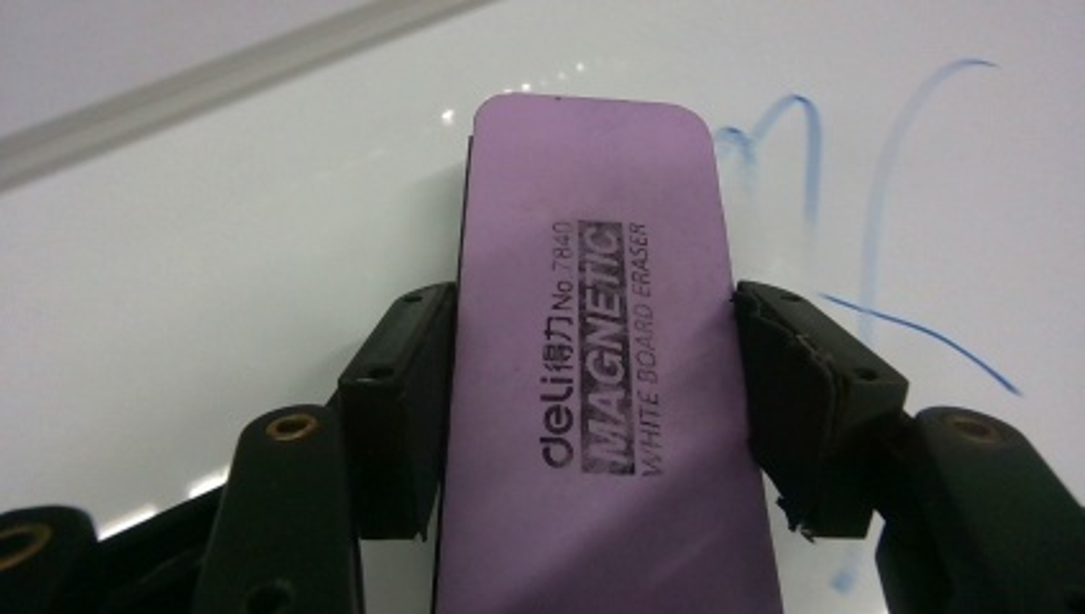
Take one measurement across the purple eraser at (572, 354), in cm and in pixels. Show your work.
True span: about 4.4 cm
Opposite edges: (456, 354), (738, 354)
Span in the image = 738 - 456 = 282 px
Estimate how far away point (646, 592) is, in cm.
7.2
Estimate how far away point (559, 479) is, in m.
0.078
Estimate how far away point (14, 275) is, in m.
0.133
